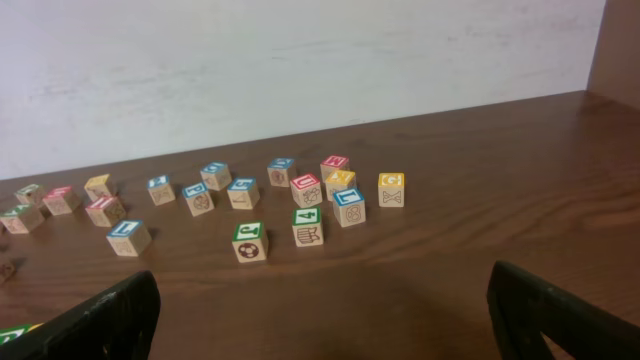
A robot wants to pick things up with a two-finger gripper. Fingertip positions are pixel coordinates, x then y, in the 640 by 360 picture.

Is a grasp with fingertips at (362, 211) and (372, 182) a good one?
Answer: No

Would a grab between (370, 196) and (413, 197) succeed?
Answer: Yes

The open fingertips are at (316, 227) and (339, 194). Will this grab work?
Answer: No

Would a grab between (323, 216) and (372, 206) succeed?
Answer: Yes

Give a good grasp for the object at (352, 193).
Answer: [[327, 219], [370, 208]]

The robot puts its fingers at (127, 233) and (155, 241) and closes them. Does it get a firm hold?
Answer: Yes

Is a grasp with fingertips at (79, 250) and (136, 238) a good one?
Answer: No

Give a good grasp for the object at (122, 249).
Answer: [[98, 266], [164, 224]]

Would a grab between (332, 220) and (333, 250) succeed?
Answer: No

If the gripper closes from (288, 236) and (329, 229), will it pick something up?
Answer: Yes

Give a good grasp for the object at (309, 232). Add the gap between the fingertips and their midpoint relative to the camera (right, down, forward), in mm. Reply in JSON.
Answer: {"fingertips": [[286, 235], [333, 230]], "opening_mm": 52, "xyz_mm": [-8, 61, 362]}

